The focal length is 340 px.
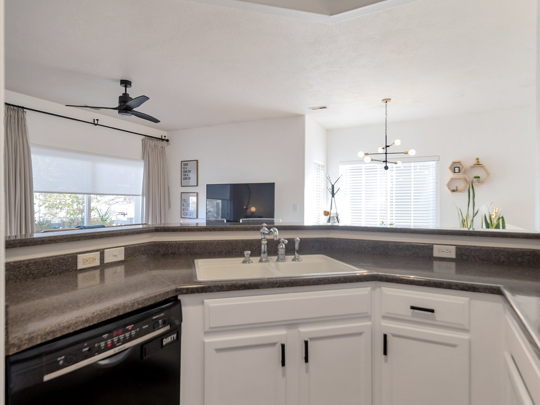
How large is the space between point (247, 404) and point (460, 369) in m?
0.87

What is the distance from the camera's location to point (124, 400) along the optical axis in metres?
1.08

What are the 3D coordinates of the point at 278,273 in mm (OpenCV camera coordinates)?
(49, 389, 1846)

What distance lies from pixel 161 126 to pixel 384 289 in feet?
17.6

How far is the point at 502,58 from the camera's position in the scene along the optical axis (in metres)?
3.17

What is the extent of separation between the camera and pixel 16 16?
245 cm

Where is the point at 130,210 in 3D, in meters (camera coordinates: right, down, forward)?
(-2.37, 0.13, 5.83)

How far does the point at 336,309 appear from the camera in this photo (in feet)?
4.81

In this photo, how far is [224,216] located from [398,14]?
3.99 meters

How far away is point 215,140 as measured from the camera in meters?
5.87

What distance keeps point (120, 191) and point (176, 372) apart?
4819 mm

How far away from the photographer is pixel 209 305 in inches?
52.8

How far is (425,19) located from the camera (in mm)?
2457

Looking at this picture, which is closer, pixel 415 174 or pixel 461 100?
pixel 461 100

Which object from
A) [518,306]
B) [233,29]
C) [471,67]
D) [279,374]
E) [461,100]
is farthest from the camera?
[461,100]

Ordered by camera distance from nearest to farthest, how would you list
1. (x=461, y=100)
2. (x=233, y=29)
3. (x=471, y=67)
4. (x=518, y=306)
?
(x=518, y=306) → (x=233, y=29) → (x=471, y=67) → (x=461, y=100)

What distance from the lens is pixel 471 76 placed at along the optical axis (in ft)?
12.0

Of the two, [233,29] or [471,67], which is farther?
[471,67]

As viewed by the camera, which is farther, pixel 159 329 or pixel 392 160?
pixel 392 160

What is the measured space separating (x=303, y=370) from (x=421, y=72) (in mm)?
3244

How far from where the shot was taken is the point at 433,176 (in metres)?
5.42

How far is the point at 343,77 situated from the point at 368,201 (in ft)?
9.39

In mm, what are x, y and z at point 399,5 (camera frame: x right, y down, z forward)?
(844, -1277, 2206)
